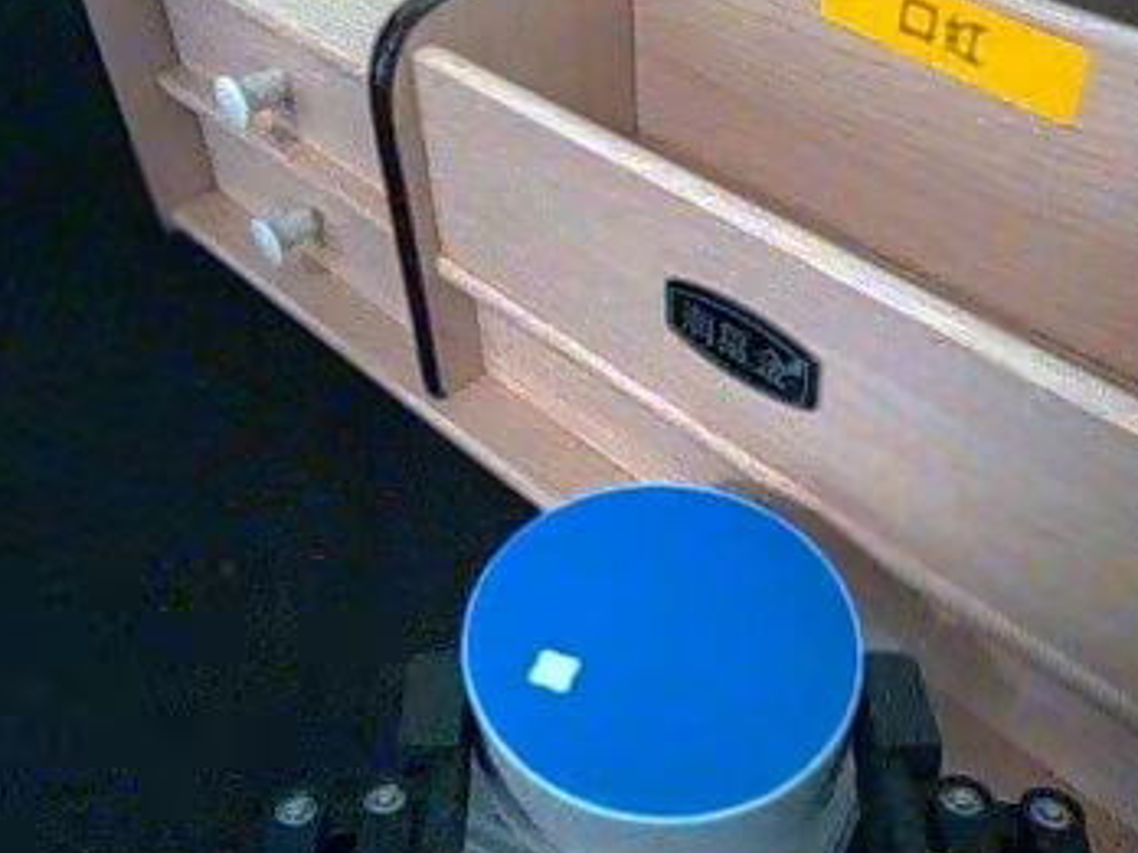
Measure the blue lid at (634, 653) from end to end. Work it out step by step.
True size ≈ 4.7 cm
Edge pixels: (462, 653), (861, 653)
Size in the image = 861 − 462 = 399 px
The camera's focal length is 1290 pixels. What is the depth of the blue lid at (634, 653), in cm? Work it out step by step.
Depth = focal length × true size / size in the image = 1290 × 4.7 / 399 = 15.2 cm
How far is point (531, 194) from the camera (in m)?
0.222
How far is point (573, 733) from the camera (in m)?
0.145
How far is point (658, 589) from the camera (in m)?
0.156
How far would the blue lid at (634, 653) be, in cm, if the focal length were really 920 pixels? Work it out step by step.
Depth = focal length × true size / size in the image = 920 × 4.7 / 399 = 10.8 cm
